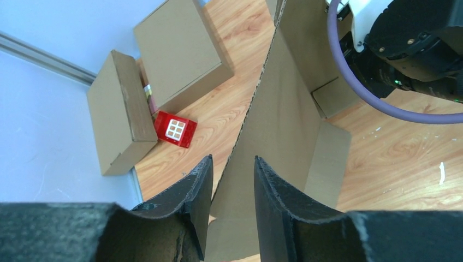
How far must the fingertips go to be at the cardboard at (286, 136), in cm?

15.7 cm.

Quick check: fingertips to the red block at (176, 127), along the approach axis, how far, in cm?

27.3 cm.

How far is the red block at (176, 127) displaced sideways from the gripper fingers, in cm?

13.8 cm left.

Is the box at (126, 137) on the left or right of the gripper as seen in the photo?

Left.

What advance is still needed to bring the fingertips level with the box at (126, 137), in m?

0.232 m.

